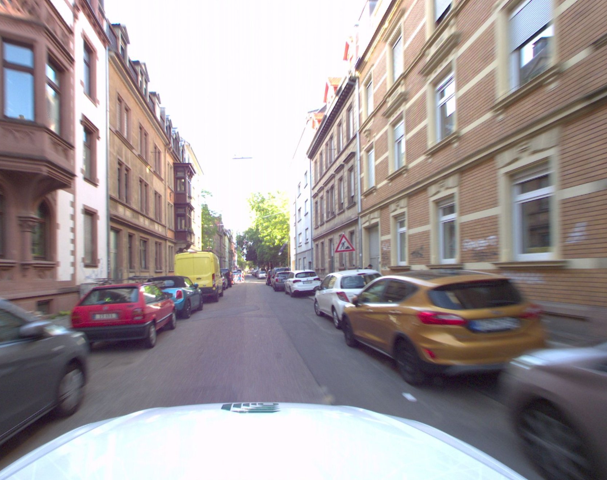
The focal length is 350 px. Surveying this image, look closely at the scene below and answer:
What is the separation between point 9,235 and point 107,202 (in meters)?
6.83

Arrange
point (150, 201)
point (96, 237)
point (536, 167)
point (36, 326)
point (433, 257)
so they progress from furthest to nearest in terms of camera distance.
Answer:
point (150, 201)
point (96, 237)
point (433, 257)
point (536, 167)
point (36, 326)

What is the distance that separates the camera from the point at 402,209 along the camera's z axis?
46.2 ft

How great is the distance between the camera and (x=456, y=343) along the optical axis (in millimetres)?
4477

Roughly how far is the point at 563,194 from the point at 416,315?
4551 mm

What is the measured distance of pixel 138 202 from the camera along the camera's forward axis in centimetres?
1912

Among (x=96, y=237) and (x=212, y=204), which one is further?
(x=212, y=204)

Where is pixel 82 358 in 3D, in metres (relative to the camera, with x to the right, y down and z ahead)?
(-2.61, 1.37, 3.70)

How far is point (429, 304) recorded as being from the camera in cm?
474

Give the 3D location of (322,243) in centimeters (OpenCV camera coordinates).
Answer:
(128, 37, 2843)

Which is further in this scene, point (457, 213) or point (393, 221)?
point (393, 221)

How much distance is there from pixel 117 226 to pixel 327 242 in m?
14.7

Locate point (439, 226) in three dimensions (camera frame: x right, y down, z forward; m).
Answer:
(4.09, -0.34, 11.91)

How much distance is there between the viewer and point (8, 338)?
2686 mm

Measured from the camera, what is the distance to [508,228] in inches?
350

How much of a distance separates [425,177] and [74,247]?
12156mm

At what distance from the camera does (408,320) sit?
192 inches

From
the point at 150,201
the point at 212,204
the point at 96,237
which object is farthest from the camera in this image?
the point at 212,204

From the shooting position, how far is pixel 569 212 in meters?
7.32

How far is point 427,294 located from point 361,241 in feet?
45.7

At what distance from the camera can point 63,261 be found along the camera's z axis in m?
10.5

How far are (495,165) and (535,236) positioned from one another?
187cm

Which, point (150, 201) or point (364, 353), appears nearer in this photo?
point (364, 353)
